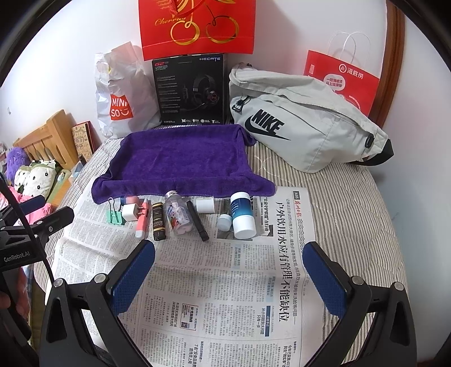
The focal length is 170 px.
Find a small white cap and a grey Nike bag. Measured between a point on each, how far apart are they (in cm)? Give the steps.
Small white cap: at (224, 221), depth: about 28.4 cm
Grey Nike bag: at (295, 115), depth: about 33.4 cm
Difference in the image plane: about 26.4 cm
Depth difference = 33.4 - 28.4 = 5.0 cm
Distance = sqrt(difference in the image plane^2 + depth difference^2) = sqrt(26.4^2 + 5.0^2) = 26.9 cm
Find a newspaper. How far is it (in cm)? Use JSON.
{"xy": [221, 301], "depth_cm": 21.0}
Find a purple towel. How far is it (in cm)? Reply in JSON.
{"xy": [194, 161], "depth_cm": 40.1}
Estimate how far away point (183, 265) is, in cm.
24.1
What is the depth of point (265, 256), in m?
0.261
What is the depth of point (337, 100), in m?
0.266
